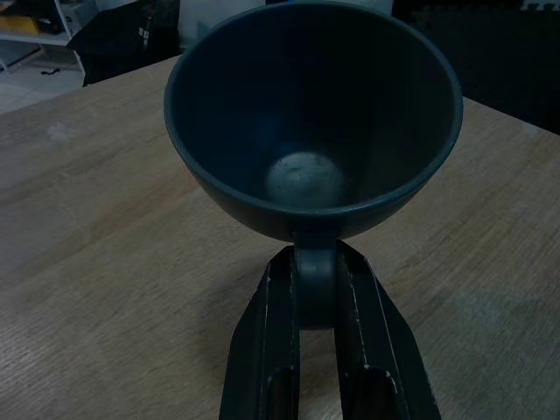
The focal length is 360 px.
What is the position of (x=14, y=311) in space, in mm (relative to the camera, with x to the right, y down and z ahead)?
(-149, 57, 195)

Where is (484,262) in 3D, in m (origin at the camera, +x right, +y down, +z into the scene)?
(0.127, 0.035, 0.227)

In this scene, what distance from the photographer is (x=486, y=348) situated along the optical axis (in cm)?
19.2

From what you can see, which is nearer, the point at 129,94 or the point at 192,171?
the point at 192,171

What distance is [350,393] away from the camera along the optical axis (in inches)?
2.80

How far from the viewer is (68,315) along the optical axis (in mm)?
194

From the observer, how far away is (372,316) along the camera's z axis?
0.074 meters

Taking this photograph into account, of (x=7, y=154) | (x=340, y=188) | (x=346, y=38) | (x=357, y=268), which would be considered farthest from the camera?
(x=7, y=154)

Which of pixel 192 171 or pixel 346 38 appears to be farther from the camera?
pixel 346 38

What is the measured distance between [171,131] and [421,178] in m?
0.065

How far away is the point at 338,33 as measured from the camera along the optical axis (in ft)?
0.409

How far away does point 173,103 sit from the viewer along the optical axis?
101mm

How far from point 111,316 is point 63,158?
0.159m

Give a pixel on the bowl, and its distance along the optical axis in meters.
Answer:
(313, 119), 0.158 meters

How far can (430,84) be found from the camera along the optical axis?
0.355 feet

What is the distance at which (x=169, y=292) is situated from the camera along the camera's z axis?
20.4cm

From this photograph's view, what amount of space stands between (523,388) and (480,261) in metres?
0.075

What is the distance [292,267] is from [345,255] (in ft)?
0.047
